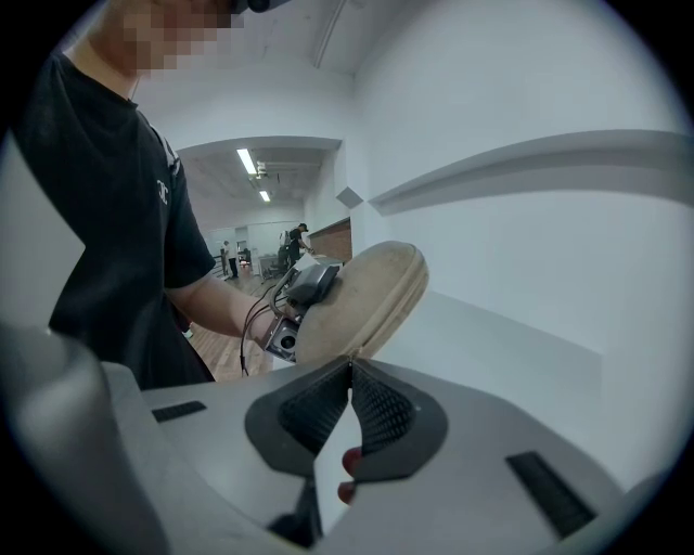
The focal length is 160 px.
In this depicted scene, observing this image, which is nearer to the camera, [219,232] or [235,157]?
[235,157]

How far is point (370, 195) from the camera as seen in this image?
1.444 m

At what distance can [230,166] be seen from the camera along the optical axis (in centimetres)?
323.7

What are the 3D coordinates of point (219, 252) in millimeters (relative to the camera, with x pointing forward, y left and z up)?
(4647, 4403, 928)

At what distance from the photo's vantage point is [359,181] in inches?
56.89

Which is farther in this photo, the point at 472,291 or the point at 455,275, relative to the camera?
the point at 455,275

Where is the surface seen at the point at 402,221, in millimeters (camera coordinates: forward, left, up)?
(1319, -453, 494)

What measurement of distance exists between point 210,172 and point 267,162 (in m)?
2.200

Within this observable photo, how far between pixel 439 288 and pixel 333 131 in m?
1.780

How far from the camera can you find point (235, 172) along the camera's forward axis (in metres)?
3.644

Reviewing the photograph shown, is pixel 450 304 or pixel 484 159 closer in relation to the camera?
pixel 484 159

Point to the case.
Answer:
(363, 298)

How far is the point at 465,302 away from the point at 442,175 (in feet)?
2.566

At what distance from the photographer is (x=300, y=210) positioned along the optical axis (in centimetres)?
540.3

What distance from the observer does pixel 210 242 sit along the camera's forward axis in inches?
176.78

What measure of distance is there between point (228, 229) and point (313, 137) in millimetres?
5058

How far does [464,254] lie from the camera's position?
0.838 metres

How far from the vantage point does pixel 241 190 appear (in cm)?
452.4
